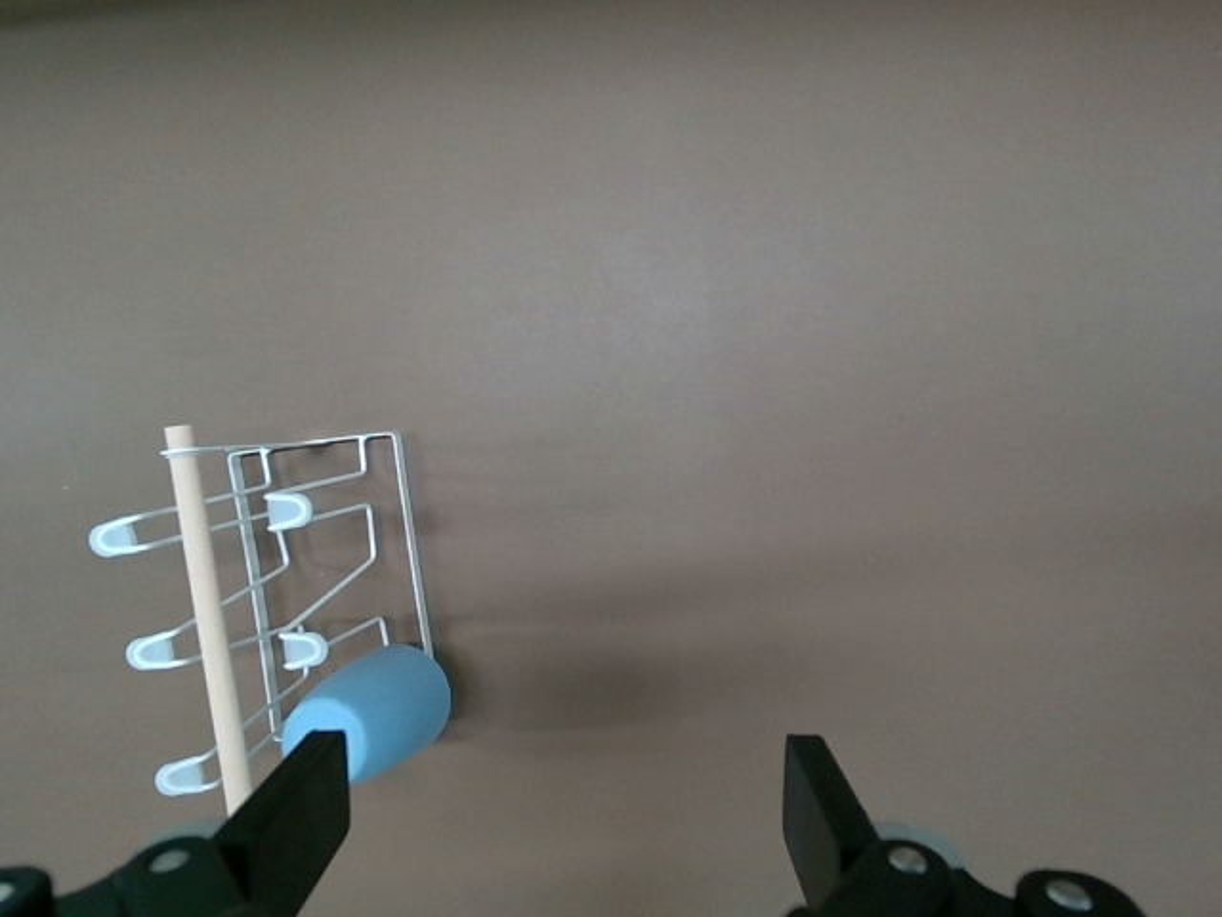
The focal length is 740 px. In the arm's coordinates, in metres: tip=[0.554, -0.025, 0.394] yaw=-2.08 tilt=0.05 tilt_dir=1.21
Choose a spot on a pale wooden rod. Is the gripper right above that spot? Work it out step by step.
Pale wooden rod: pixel (209, 633)
Spot straight below the gripper: (630, 500)
Error right in the image: about -0.225 m
Error up in the image: about -0.047 m
Image right, in the arm's axes = (cos(yaw), sin(yaw)) = (cos(-2.08), sin(-2.08)) = (-0.487, -0.873)
Image up, in the arm's axes = (-sin(yaw), cos(yaw)) = (0.873, -0.487)
Move = error right * image right + error up * image up = -0.225 * (-0.487, -0.873) + (-0.047) * (0.873, -0.487) = (0.069, 0.219) m
Goal = tip + move = (0.554, -0.025) + (0.069, 0.219) = (0.623, 0.194) m
Distance to move = sqrt(0.069^2 + 0.219^2) = 0.230 m
Lined up (within 0.02 m)? 0.230 >= 0.02, so no
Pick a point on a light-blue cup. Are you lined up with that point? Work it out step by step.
Light-blue cup: pixel (369, 715)
Spot straight below the gripper: (630, 500)
Error right in the image: about -0.150 m
Error up in the image: about -0.105 m
Image right, in the arm's axes = (cos(yaw), sin(yaw)) = (cos(-2.08), sin(-2.08)) = (-0.487, -0.873)
Image up, in the arm's axes = (-sin(yaw), cos(yaw)) = (0.873, -0.487)
Move = error right * image right + error up * image up = -0.150 * (-0.487, -0.873) + (-0.105) * (0.873, -0.487) = (-0.019, 0.182) m
Goal = tip + move = (0.554, -0.025) + (-0.019, 0.182) = (0.535, 0.157) m
Distance to move = sqrt((-0.019)^2 + 0.182^2) = 0.183 m
Lined up (within 0.02 m)? 0.183 >= 0.02, so no
